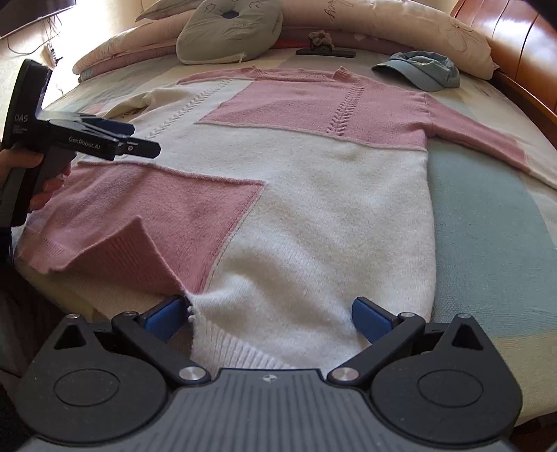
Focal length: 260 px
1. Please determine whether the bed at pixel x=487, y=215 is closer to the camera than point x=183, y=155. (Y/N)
Y.
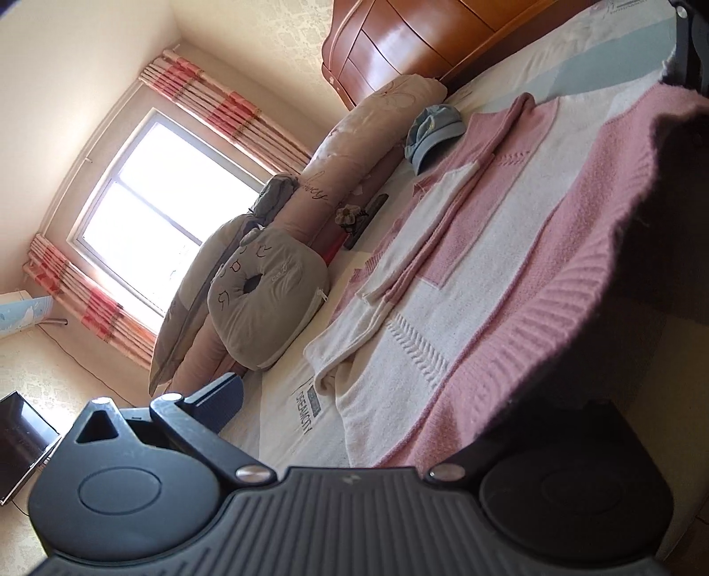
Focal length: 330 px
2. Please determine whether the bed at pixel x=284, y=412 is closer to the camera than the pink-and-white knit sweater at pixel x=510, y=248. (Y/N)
N.
